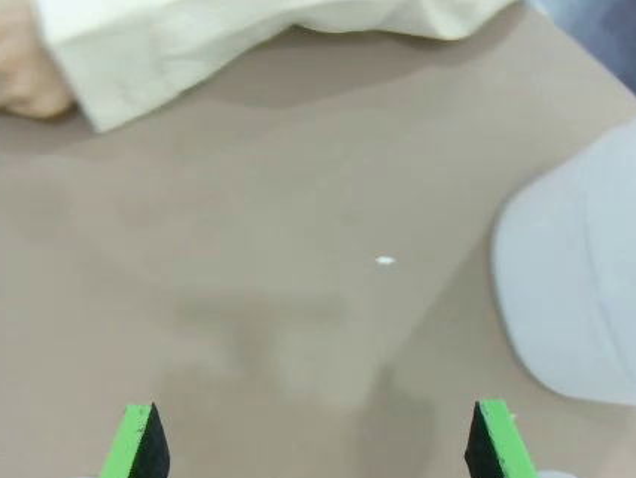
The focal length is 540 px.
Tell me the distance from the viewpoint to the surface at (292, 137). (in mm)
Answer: 286
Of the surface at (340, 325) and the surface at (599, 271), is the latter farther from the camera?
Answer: no
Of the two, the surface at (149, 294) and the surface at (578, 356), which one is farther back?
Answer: surface at (149, 294)
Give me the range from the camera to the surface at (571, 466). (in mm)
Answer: 269
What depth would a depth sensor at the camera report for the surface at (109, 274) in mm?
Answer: 261
